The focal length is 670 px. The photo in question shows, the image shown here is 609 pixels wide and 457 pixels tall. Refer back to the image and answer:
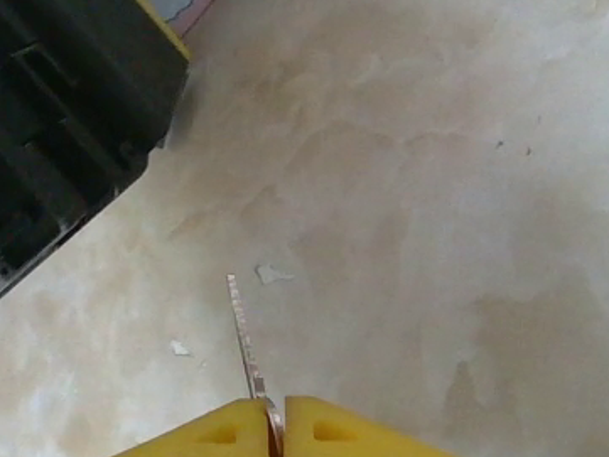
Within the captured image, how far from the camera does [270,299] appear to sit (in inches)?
8.80

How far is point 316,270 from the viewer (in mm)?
212

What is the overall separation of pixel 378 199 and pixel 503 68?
0.05 m

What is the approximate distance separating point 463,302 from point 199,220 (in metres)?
0.11

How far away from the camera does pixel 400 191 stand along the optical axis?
195 millimetres

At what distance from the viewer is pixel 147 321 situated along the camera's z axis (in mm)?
265

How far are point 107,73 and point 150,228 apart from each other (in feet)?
0.37

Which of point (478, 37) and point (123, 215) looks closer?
point (478, 37)

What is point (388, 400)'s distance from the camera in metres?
0.19

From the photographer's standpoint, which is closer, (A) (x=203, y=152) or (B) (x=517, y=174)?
(B) (x=517, y=174)

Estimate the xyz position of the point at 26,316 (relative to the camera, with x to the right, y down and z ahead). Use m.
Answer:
(-0.141, 0.044, 0.330)

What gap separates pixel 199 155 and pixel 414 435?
131 millimetres

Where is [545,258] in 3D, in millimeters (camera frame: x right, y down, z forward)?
(59, 7, 166)

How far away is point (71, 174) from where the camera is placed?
0.541 ft

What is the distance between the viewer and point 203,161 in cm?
25.4

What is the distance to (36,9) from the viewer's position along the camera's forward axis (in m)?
0.16

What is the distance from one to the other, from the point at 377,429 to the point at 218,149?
0.18 meters

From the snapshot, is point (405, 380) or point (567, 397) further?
point (405, 380)

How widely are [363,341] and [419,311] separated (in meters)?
0.02

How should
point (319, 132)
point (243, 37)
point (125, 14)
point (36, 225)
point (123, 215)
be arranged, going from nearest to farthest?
point (36, 225) → point (125, 14) → point (319, 132) → point (243, 37) → point (123, 215)

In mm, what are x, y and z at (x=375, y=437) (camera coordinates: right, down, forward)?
(8, 25, 80)

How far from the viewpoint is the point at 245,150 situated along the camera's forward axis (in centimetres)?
24.0

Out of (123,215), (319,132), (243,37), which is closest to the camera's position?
(319,132)
